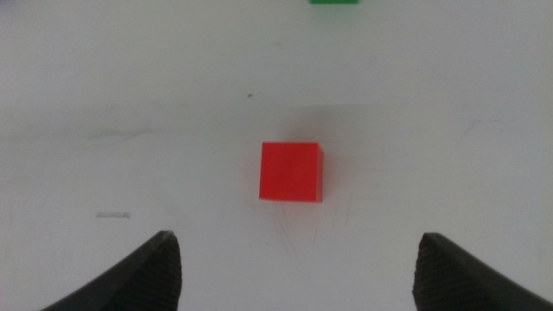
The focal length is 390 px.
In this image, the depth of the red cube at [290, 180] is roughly 33.1 cm.
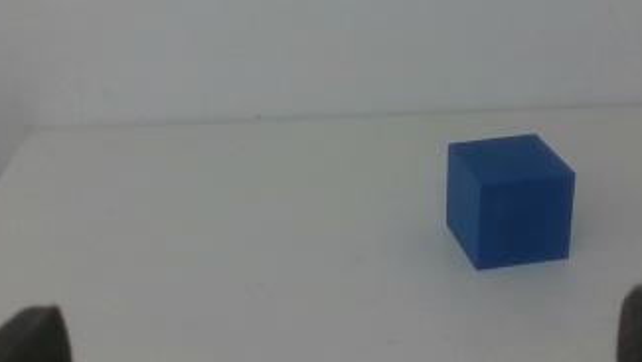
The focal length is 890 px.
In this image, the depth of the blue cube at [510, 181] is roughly 44.4 cm.
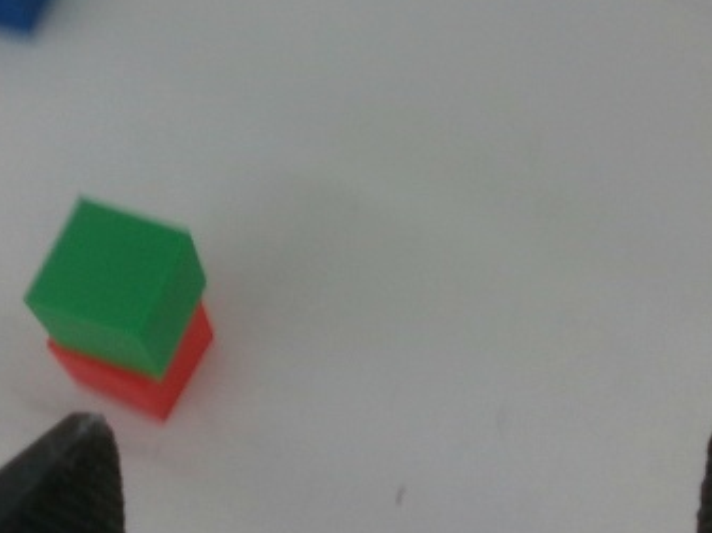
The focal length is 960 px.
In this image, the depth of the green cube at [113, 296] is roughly 38.1 cm.
